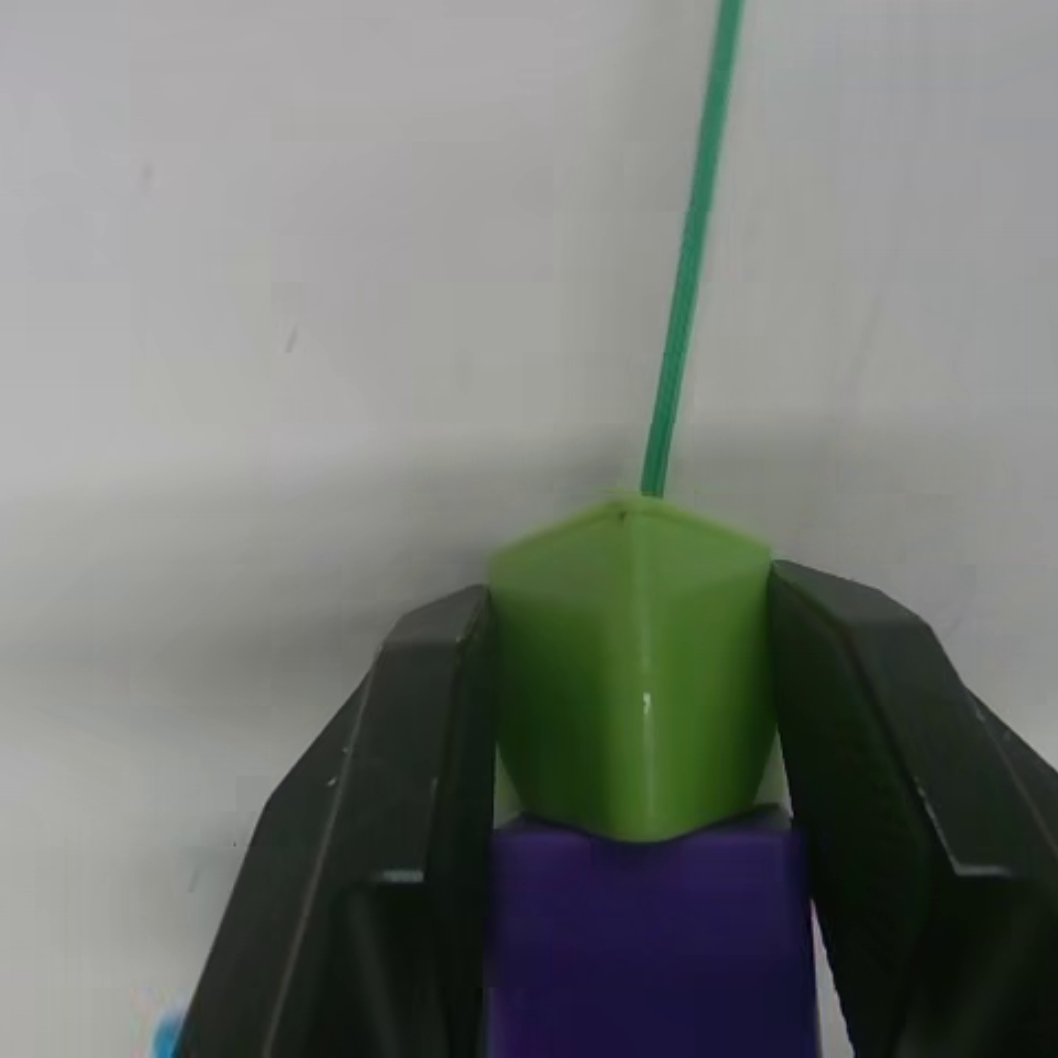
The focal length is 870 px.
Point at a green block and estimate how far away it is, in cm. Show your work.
Pixel: (633, 605)
Endpoints: (629, 499), (634, 840)
Apparent size = √((634 − 629)² + (840 − 499)²) = 341 px
Actual size ≈ 3.1 cm
Distance = focal length × actual size / apparent size = 870 × 3.1 / 341 = 7.9 cm
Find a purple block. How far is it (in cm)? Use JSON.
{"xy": [668, 948], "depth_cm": 7.4}
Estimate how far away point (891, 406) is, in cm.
10.2
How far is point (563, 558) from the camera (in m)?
0.086
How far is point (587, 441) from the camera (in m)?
0.106
